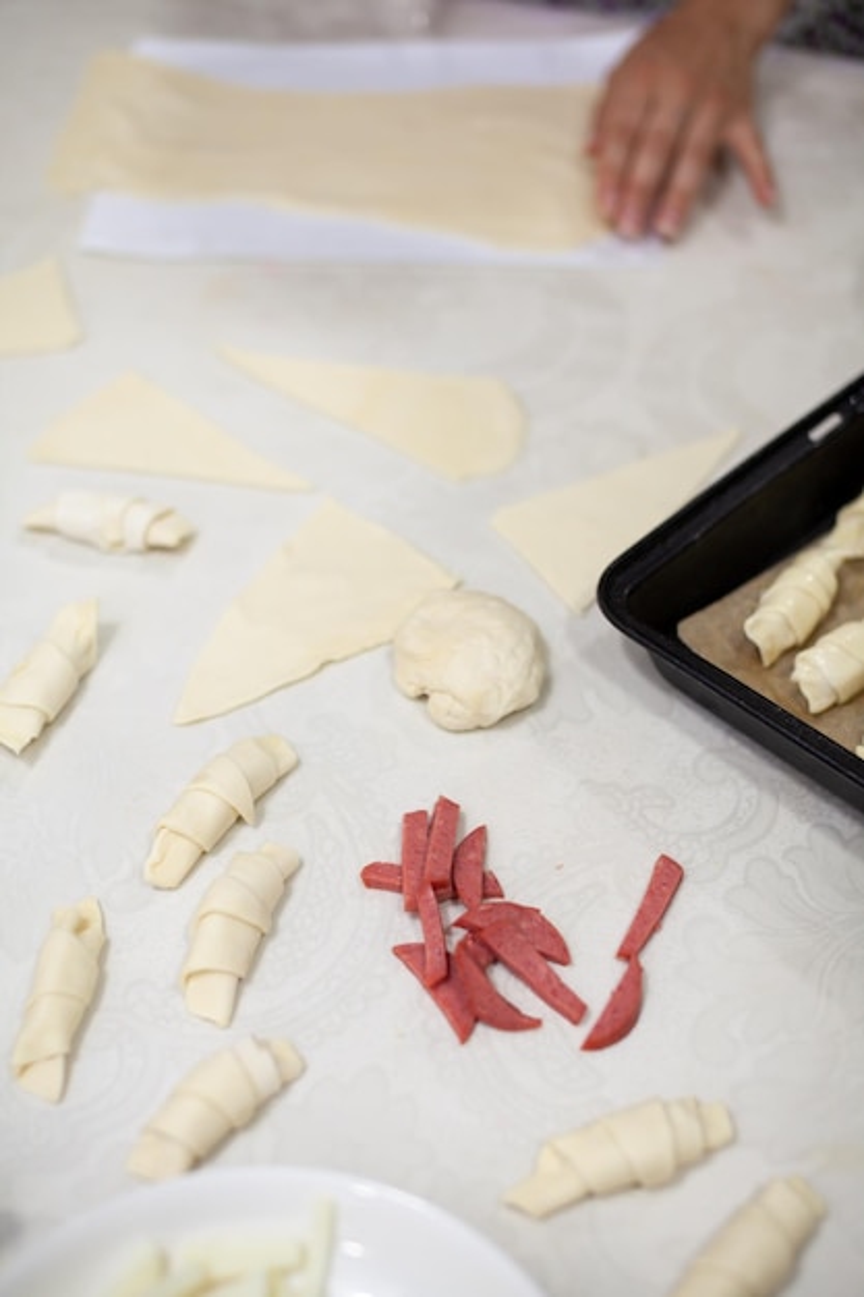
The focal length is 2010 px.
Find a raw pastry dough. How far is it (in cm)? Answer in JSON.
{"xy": [342, 152], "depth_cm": 124.1}
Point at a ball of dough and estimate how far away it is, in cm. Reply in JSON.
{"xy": [469, 657], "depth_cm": 92.1}
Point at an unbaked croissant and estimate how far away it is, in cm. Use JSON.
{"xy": [622, 1153], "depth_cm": 79.0}
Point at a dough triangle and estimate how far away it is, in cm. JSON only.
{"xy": [405, 409], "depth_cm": 108.4}
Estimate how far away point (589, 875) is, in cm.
88.3
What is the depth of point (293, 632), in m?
0.975
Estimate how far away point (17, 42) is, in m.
1.364
